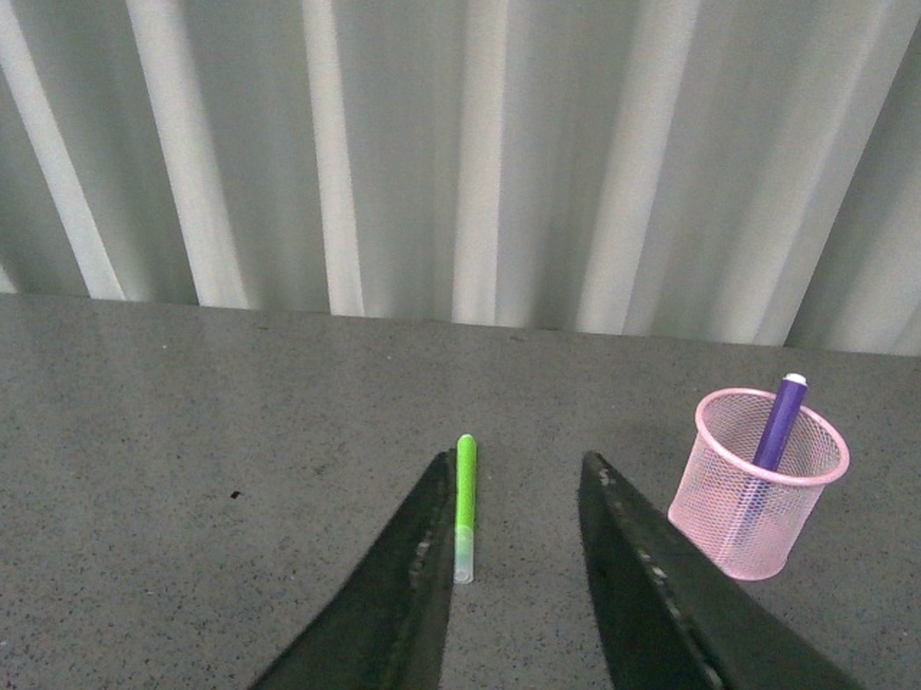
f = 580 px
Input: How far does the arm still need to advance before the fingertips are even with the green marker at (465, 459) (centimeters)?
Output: 27.7 cm in the pointing direction.
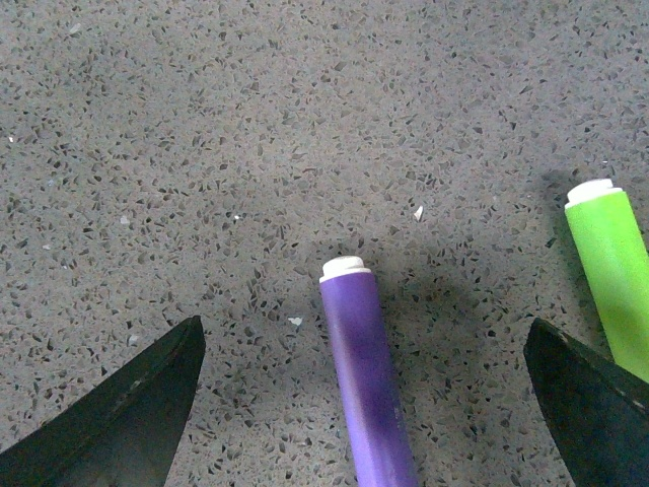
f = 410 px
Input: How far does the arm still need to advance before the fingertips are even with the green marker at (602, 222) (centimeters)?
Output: 2.2 cm in the pointing direction.
